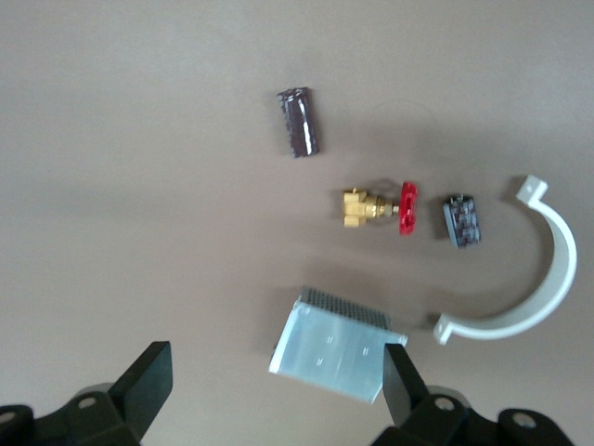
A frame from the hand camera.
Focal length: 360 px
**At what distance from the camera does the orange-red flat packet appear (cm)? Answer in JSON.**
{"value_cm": null}

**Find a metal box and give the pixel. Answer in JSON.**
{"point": [335, 351]}

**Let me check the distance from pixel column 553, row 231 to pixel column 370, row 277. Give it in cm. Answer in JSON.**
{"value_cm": 19.4}

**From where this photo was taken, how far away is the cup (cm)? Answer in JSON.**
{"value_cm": null}

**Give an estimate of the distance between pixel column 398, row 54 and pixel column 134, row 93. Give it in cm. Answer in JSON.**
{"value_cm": 26.0}

